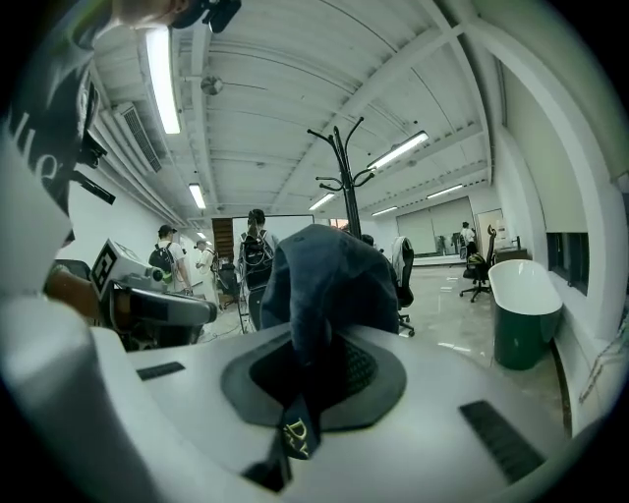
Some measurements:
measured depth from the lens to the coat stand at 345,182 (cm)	68
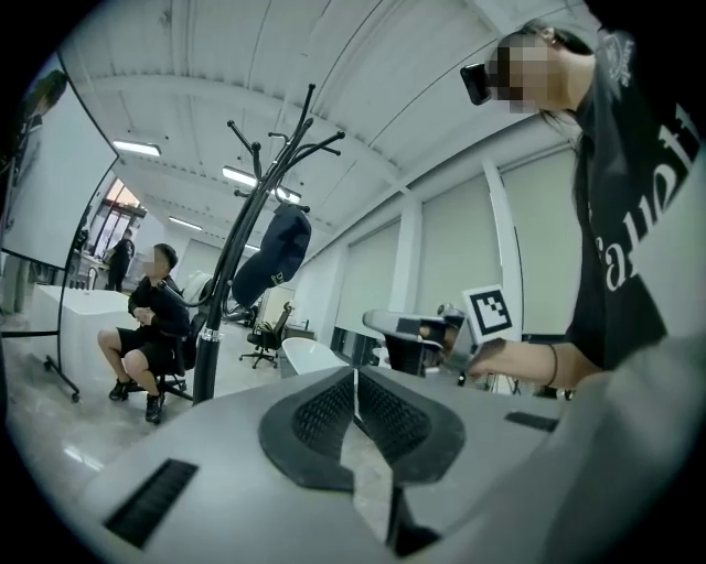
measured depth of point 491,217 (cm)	112
